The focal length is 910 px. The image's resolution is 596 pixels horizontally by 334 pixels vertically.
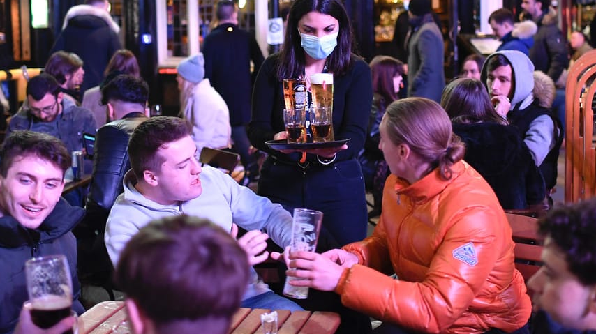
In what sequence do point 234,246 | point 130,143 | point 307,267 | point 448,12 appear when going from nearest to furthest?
1. point 234,246
2. point 307,267
3. point 130,143
4. point 448,12

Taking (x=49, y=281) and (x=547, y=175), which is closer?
(x=49, y=281)

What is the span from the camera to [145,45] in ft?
51.7

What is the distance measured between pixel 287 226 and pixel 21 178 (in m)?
1.31

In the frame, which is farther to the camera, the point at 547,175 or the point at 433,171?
the point at 547,175

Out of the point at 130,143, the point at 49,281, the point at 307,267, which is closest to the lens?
the point at 49,281

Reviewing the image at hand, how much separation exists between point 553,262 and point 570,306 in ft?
0.36

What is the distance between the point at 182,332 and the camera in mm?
1787

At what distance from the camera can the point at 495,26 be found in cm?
994

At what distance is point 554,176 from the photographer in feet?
20.3

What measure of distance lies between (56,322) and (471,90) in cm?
329

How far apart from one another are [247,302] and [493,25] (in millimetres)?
6854

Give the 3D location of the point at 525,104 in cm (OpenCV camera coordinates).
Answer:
(157, -43, 620)

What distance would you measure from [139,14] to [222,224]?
12.4 metres

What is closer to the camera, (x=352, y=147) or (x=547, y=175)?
(x=352, y=147)

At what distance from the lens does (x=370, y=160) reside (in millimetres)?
7909

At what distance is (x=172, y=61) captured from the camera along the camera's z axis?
15.7 metres

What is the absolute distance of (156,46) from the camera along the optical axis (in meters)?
15.7

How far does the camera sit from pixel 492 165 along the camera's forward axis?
4.90 metres

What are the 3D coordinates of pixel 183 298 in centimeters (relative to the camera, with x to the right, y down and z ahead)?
(-22, 25, 176)

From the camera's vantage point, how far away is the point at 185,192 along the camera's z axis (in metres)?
3.61

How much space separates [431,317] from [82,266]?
341cm

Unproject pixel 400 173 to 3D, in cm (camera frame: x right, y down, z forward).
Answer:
(38, 2, 337)
